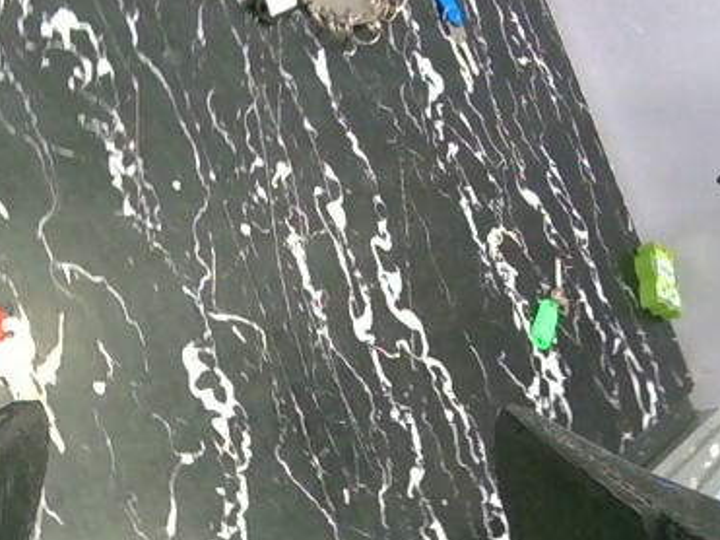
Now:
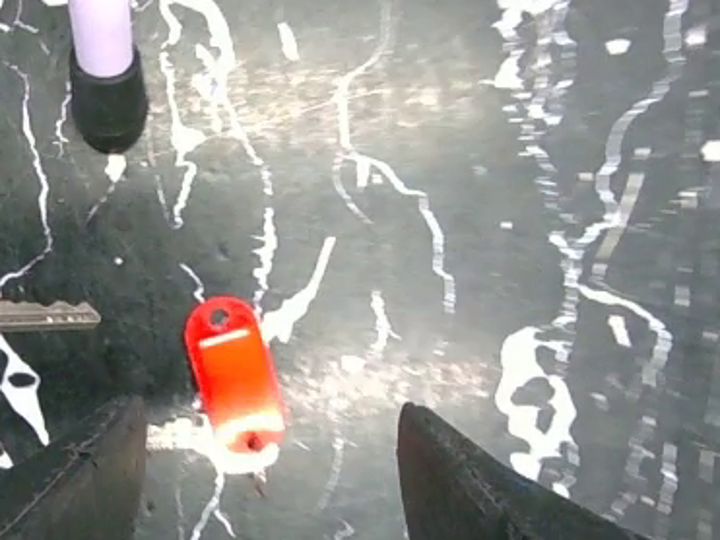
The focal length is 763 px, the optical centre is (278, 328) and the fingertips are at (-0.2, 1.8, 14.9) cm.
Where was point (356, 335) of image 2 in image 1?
[95, 369]
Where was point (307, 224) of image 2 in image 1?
[44, 309]
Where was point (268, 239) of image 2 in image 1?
[24, 322]
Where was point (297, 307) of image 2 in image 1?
[55, 360]
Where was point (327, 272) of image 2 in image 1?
[65, 335]
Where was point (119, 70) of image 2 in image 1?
out of view
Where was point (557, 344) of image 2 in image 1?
[209, 349]
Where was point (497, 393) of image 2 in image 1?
[189, 385]
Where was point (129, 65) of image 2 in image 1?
out of view
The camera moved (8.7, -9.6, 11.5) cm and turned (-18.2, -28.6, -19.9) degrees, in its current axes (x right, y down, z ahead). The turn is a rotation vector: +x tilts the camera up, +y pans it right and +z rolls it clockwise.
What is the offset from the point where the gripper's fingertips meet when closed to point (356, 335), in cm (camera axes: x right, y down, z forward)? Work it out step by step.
Match in image 1: (95, 369)
Lens distortion: small
Corrected for the turn = (95, 369) rotated by (18.2, 28.6, 19.9) degrees = (522, 121)
Shift in y = 121 - 335 = -214 px
Pixels from centre = 121 - 328 = -207 px
Depth = (focal length × move down - pixels from centre × move ahead) / shift = (763 × (-9.6) - (-207) × 11.5) / (-214) = (-7324.8 - (-2380.5)) / (-214) = -4944.3 / (-214) = 23.1 cm
Right of the camera = (x - centre x) × depth / focal length = (356 - 278) × 23.1 / 763 = 2.4 cm
Down from the camera = (y - centre y) × depth / focal length = (335 - 328) × 23.1 / 763 = 0.2 cm
Offset = (right, down, depth) - fingertips = (2.4, 0.2, 23.1) - (-0.2, 1.8, 14.9) = (2.6, -1.6, 8.2) cm
If I closed now, would that point be between the fingertips? no
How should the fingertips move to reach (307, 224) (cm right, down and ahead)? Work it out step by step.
Match in image 1: (44, 309)
Lens distortion: small
Corrected for the turn = (44, 309) rotated by (18.2, 28.6, 19.9) degrees = (494, 43)
Shift in x = 494 - 307 = 187 px
Pixels from centre = 494 - 278 = 216 px
Depth = (focal length × move right - pixels from centre × move ahead) / shift = (763 × 8.7 - 216 × 11.5) / 187 = (6638.1 - 2484) / 187 = 4154.1 / 187 = 22.2 cm
Right of the camera = (x - centre x) × depth / focal length = (307 - 278) × 22.2 / 763 = 0.8 cm
Down from the camera = (y - centre y) × depth / focal length = (224 - 328) × 22.2 / 763 = -3.0 cm
Offset = (right, down, depth) - fingertips = (0.8, -3.0, 22.2) - (-0.2, 1.8, 14.9) = (1.0, -4.8, 7.3) cm
If I closed now, would that point be between the fingertips? no
